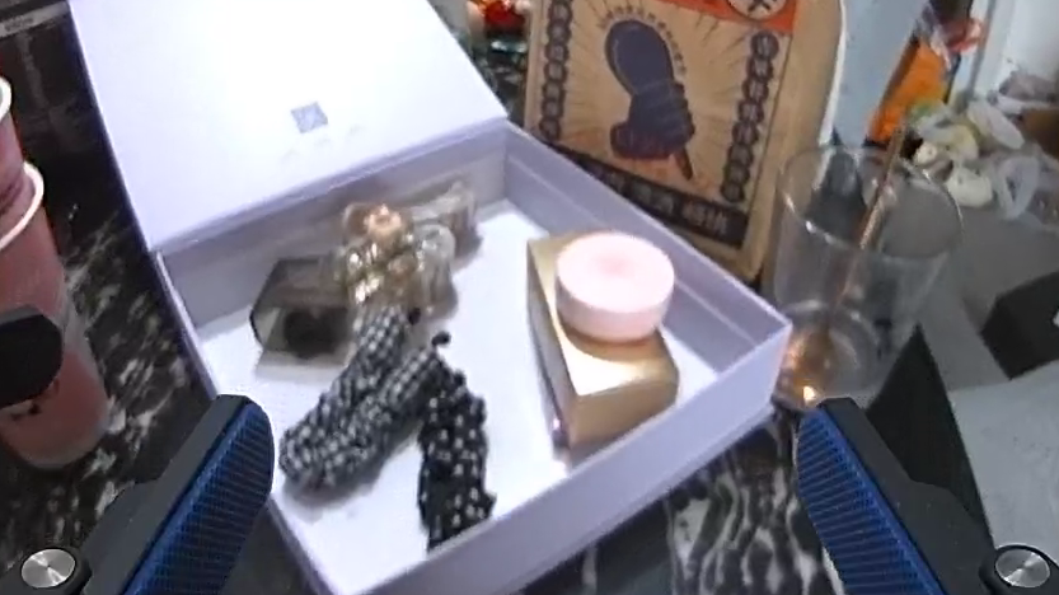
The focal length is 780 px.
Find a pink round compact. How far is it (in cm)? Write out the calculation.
Position in the image: (612, 275)
Opposite edges: (556, 287), (674, 287)
Apparent size = 674 − 556 = 118 px
Physical size ≈ 4.9 cm
Depth = focal length × physical size ÷ apparent size = 780 × 4.9 ÷ 118 = 32.4 cm
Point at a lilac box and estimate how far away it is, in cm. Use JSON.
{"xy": [272, 74], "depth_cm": 43.9}
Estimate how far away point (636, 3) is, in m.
0.39
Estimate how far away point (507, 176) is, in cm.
48.3
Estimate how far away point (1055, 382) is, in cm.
65.9
